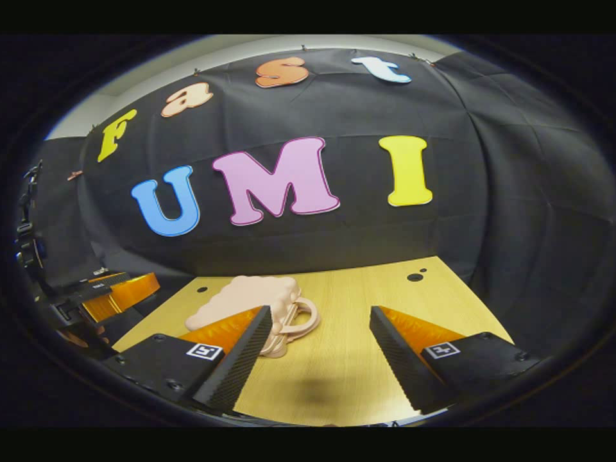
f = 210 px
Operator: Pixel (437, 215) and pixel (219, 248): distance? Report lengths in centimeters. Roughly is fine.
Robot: Straight line: 80 cm.
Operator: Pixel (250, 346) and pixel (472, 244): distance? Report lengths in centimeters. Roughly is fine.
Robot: Straight line: 90 cm.
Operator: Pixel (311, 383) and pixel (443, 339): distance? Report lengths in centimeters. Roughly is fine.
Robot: Straight line: 37 cm.
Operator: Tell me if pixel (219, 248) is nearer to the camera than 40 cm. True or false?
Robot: False
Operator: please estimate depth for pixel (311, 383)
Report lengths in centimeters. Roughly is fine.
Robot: Approximately 31 cm.
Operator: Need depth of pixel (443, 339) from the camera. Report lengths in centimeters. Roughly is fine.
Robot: Around 8 cm.
